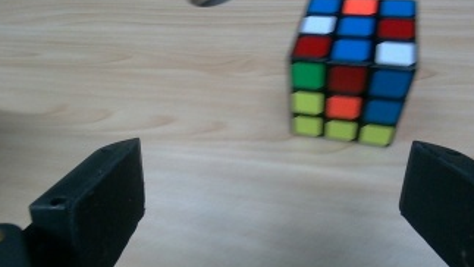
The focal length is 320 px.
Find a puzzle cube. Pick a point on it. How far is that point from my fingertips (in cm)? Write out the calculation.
Where the fingertips would meet: at (265, 160), depth: about 11.2 cm
Puzzle cube: at (354, 55), depth: about 14.3 cm
Forward = object depth - fingertip depth = 14.3 - 11.2 = 3.1 cm
Right of the fingertips: about 4.2 cm
Down from the fingertips: about -4.6 cm
Distance = sqrt(forward^2 + right^2 + down^2) = sqrt(3.1^2 + 4.2^2 + (-4.6)^2) = 7.0 cm
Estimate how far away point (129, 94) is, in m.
0.238
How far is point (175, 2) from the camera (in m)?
0.315
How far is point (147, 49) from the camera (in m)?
0.272
